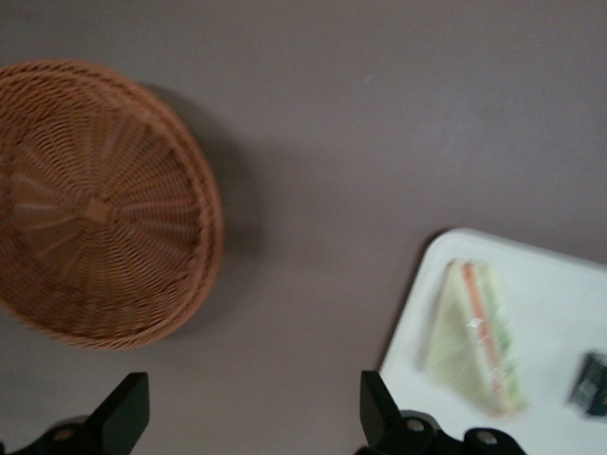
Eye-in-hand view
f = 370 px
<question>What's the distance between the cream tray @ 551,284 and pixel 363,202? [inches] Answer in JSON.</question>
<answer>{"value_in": 9.1}</answer>
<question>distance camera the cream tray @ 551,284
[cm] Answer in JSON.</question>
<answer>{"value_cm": 40.8}</answer>
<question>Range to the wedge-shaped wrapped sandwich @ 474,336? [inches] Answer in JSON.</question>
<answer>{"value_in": 16.8}</answer>
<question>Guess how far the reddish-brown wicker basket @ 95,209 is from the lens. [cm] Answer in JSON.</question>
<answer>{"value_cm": 40.9}</answer>
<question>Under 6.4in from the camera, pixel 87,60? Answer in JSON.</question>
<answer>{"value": false}</answer>
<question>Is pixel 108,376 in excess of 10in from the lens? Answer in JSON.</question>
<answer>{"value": true}</answer>
